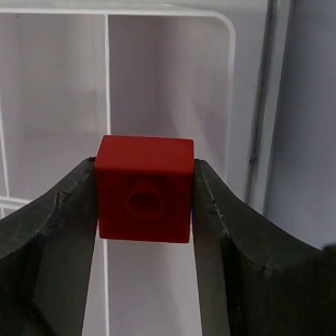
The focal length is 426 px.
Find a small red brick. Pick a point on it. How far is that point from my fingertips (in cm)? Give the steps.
Where the fingertips would meet: pixel (144, 168), depth: about 14.9 cm
Small red brick: pixel (143, 189), depth: about 13.5 cm
Forward = object depth - fingertip depth = 13.5 - 14.9 = -1.4 cm
Right of the fingertips: about 0.0 cm
Down from the fingertips: about 0.5 cm
Total distance = sqrt(forward^2 + right^2 + down^2) = sqrt((-1.4)^2 + 0.0^2 + 0.5^2) = 1.5 cm
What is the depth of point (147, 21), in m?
0.29
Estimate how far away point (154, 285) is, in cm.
28.0
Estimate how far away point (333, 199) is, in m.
0.30
